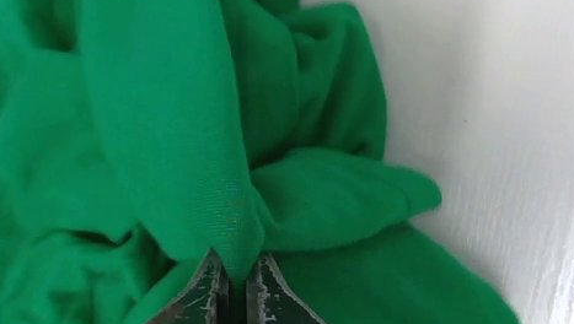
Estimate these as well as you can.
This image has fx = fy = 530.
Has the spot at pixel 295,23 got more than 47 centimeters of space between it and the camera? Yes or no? no
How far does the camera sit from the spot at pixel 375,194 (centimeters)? I'd estimate 18.2 centimeters.
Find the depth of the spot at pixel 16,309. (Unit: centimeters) Roughly 22.9 centimeters.
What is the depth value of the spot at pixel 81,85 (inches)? Depth: 8.1 inches.
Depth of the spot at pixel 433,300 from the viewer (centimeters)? Approximately 17.8 centimeters.
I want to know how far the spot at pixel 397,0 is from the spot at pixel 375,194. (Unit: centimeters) About 8.4 centimeters, straight-line.
